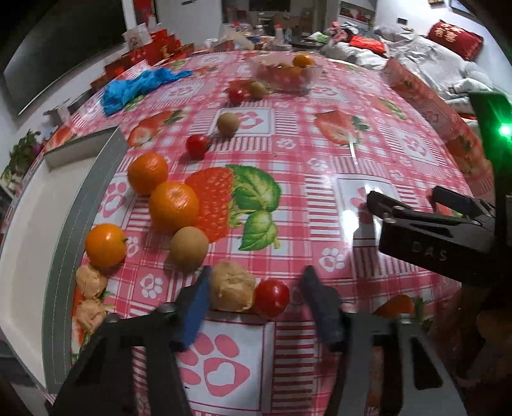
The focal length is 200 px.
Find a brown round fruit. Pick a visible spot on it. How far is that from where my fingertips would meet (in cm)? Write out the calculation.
Where the fingertips would meet: pixel (257, 270), depth ≈ 13.1 cm
Brown round fruit: pixel (189, 249), depth ≈ 11.3 cm
Ahead = object depth − fingertip depth = 11.3 − 13.1 = -1.8 cm
Right of the fingertips ≈ -4.0 cm
Down from the fingertips ≈ -1.6 cm
Straight-line distance = √(ahead² + right² + down²) = √((-1.8)² + (-4.0)² + (-1.6)²) = 4.7 cm
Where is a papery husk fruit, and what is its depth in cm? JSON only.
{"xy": [232, 291], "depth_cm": 10.1}
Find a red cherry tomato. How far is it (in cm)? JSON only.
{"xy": [272, 298], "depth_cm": 10.0}
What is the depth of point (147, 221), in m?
0.146
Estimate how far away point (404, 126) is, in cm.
23.5
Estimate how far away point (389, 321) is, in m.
0.062
